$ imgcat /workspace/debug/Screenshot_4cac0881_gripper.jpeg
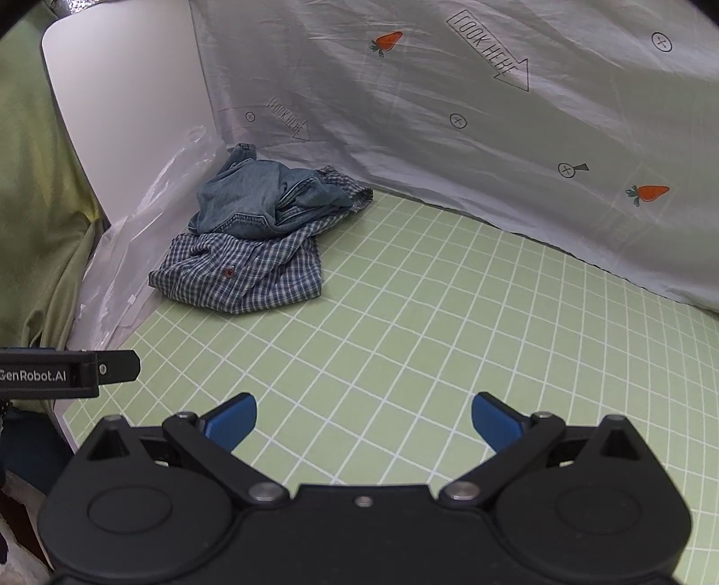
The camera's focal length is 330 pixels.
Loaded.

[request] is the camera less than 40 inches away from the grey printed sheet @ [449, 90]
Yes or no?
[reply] Yes.
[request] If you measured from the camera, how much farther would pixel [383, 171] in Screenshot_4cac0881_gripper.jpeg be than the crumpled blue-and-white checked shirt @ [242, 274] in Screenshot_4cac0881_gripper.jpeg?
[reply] Estimated 8.6 inches.
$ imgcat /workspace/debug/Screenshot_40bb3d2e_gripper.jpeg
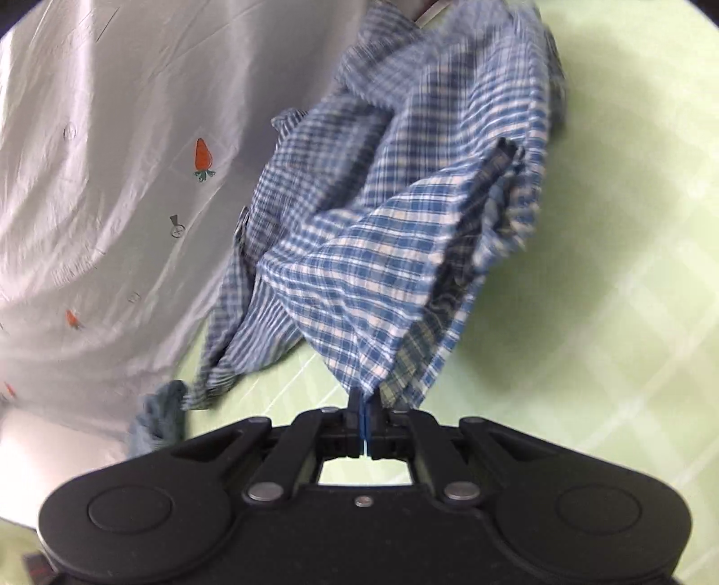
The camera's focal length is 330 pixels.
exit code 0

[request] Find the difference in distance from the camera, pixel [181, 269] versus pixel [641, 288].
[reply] Pixel [181, 269] is 17.1 inches farther back.
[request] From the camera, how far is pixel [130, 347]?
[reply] It's roughly 25.4 inches from the lens.
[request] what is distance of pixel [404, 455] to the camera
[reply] Its depth is about 3.5 inches.
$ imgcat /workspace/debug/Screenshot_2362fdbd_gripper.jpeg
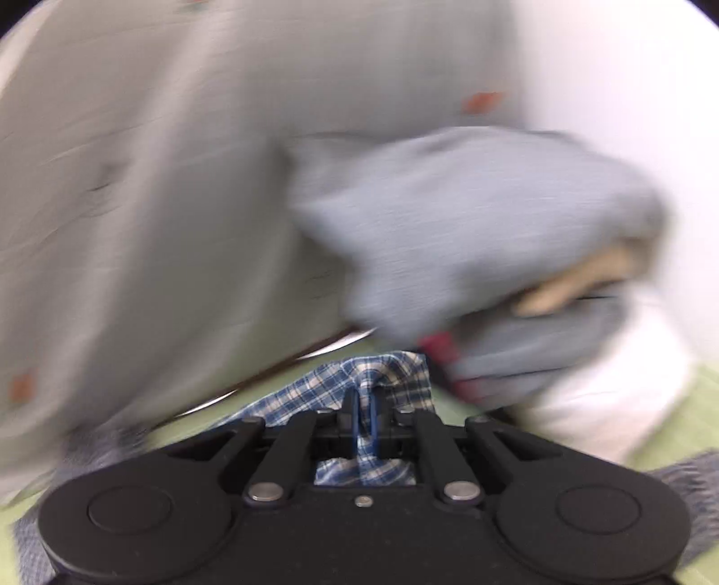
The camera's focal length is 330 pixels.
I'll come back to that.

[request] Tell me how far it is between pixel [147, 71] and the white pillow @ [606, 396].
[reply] I'd say 18.3 inches.
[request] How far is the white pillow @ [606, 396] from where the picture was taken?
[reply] 7.9 inches or so.
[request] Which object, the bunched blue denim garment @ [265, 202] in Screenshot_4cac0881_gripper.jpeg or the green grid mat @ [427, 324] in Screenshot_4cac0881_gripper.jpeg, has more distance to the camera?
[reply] The bunched blue denim garment sits farther back.
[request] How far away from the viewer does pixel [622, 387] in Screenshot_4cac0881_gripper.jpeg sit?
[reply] Looks like 11.6 inches.
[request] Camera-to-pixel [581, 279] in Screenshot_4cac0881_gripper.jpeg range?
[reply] Approximately 16.9 inches.
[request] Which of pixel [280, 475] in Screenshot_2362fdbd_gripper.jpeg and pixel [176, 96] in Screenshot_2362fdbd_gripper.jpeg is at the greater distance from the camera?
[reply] I'd go with pixel [176, 96] in Screenshot_2362fdbd_gripper.jpeg.
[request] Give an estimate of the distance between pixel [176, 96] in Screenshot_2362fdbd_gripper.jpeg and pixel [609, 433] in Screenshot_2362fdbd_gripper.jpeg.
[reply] 17.7 inches or so.
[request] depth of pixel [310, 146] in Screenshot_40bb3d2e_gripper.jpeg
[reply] That's 13.1 inches.
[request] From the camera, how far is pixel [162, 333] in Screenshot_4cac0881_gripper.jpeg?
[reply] Approximately 14.1 inches.
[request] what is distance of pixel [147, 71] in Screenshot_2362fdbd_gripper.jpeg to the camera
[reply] Roughly 7.3 inches from the viewpoint.
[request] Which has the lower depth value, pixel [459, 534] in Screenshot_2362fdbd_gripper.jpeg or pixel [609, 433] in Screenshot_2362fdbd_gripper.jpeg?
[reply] Pixel [459, 534] in Screenshot_2362fdbd_gripper.jpeg, by the look of it.
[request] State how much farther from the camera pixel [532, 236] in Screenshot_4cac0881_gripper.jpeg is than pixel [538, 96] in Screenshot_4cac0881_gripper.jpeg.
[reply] Around 5.6 inches, I think.
